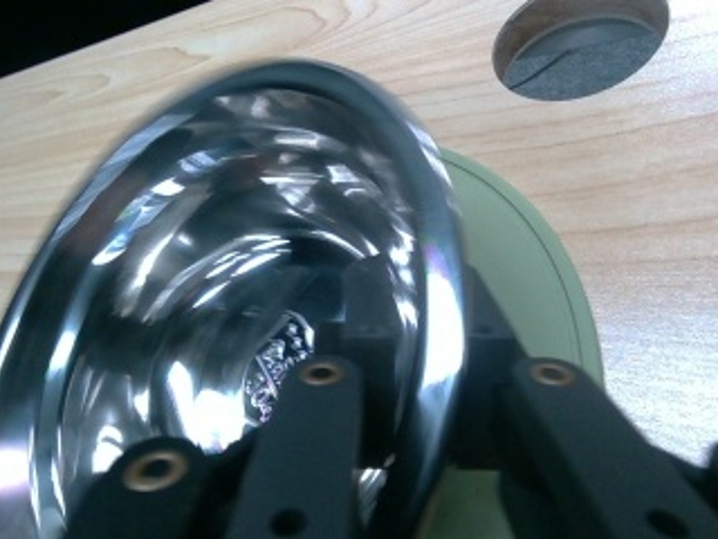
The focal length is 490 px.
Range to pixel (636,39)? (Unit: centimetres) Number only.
14.4

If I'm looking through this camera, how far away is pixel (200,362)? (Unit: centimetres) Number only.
13.6

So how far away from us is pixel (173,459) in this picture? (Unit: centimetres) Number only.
5.5

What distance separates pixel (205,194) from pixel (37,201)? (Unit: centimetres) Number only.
19.4

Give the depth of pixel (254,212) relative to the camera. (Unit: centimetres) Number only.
13.6

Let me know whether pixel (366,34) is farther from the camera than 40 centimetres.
no

